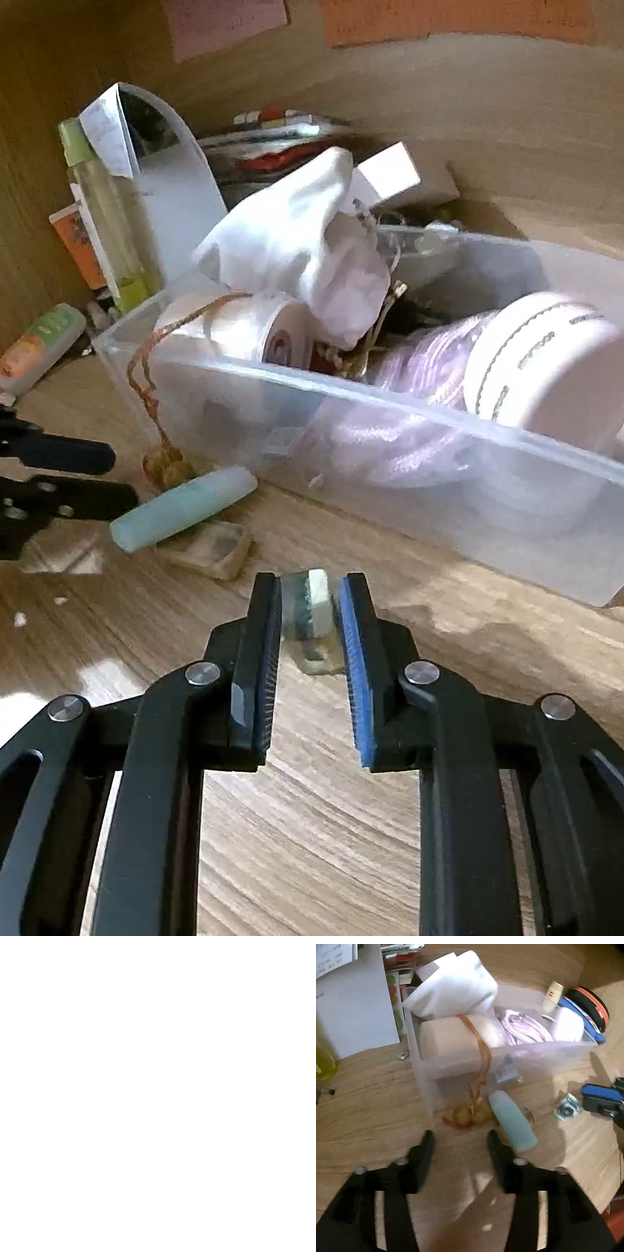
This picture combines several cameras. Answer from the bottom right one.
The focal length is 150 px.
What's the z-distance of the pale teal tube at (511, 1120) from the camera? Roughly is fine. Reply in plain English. The camera is 12 centimeters from the pale teal tube at (511, 1120).
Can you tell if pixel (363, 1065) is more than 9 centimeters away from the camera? Yep.
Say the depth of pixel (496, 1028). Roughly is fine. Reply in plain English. 12 centimeters or so.
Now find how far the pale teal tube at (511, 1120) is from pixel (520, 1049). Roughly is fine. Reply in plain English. They're about 6 centimeters apart.
